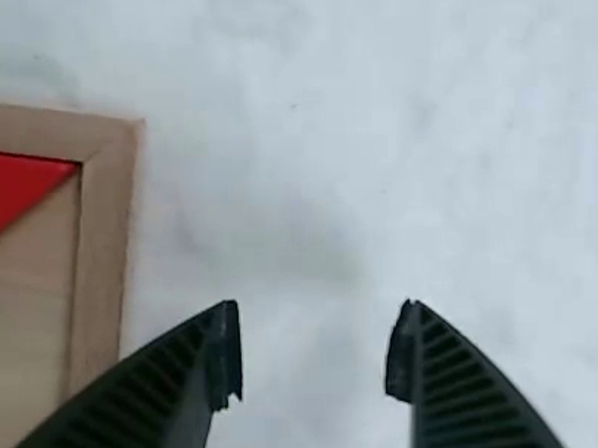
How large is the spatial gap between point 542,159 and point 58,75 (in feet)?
0.33

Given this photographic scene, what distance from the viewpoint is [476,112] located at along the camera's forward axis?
0.14 m

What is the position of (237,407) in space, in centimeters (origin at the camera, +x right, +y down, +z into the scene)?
(-1.4, 4.1, 14.7)

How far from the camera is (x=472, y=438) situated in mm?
92

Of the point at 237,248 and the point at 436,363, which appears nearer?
the point at 436,363

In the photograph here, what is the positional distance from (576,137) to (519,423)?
6.7 centimetres

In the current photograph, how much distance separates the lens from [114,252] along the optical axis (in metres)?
0.13

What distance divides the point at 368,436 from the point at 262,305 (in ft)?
0.13

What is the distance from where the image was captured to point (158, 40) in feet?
0.43

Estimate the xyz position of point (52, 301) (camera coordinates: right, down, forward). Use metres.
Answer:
(-0.053, 0.017, 0.140)

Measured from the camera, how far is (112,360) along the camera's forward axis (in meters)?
0.14

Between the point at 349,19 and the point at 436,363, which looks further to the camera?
the point at 349,19

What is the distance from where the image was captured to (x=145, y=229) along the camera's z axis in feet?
0.46

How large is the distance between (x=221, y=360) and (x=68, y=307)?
1.72 inches

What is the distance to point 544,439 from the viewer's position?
0.301 feet

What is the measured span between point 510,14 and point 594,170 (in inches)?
1.41

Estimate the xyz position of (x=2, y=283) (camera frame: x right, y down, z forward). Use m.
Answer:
(-0.064, 0.013, 0.140)

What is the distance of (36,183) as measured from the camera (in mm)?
130

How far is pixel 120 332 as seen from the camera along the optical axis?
5.62 inches

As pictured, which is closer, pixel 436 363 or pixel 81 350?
pixel 436 363

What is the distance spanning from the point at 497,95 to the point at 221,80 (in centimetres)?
5.5
